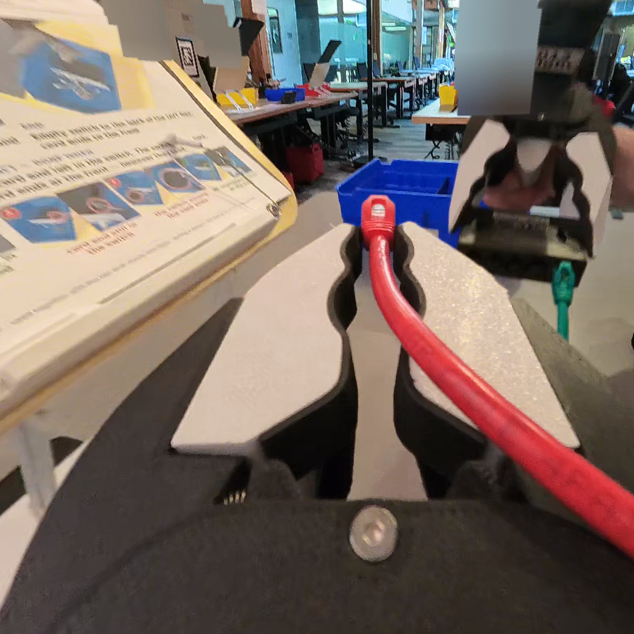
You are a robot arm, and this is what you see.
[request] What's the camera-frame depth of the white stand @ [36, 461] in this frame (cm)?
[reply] 24.3 cm
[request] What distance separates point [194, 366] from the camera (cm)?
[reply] 8.3 cm
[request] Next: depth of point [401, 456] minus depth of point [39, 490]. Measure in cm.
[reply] 5.5 cm
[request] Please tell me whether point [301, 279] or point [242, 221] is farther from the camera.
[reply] point [242, 221]
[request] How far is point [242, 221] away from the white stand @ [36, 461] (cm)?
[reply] 16.8 cm
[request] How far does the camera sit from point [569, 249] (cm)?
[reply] 23.8 cm
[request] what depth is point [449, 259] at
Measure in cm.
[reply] 10.1 cm
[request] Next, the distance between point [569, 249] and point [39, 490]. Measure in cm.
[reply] 35.0 cm
